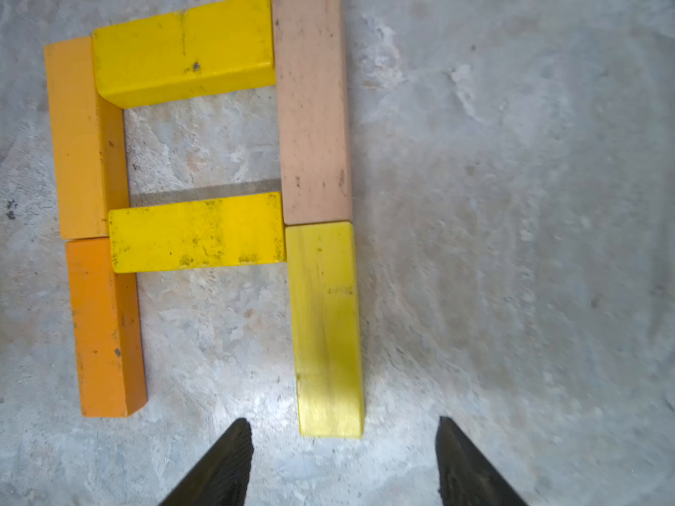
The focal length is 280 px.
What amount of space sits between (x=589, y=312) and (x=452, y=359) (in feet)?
0.20

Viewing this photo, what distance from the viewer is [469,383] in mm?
130

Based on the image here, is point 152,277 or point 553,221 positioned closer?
point 553,221

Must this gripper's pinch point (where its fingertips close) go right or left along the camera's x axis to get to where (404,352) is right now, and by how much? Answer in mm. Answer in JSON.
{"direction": "right", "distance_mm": 31}

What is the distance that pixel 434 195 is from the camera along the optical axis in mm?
133

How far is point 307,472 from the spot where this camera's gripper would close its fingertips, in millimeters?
75

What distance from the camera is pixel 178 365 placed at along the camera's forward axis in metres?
0.16

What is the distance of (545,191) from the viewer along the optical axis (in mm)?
125

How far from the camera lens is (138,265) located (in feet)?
0.47

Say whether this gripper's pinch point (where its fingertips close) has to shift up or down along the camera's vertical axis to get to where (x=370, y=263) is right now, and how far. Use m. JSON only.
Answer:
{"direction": "up", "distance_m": 0.050}

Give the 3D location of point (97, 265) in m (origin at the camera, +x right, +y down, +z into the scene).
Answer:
(-0.124, 0.006, 0.147)

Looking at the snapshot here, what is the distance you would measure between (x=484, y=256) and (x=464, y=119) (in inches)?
2.31

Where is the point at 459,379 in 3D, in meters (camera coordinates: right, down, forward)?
(0.058, 0.056, 0.131)

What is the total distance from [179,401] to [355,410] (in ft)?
0.34

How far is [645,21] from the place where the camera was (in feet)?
0.40

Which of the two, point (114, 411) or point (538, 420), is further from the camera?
point (114, 411)

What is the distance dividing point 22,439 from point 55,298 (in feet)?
0.30

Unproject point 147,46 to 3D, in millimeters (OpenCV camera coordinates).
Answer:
(-90, -91, 141)

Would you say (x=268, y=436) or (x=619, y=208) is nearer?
(x=619, y=208)

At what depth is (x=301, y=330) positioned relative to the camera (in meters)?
0.13

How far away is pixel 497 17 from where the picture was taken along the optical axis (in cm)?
13.0

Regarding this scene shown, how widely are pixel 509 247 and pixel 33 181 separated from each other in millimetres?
266

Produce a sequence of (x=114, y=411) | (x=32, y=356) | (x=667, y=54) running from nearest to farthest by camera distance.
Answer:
(x=667, y=54) < (x=114, y=411) < (x=32, y=356)

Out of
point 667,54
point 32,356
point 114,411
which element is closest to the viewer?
point 667,54

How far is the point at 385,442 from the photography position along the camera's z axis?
0.446 feet

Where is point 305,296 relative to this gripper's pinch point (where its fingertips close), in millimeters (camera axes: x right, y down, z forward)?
(-16, -37, 35)

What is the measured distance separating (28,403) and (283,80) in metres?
0.24
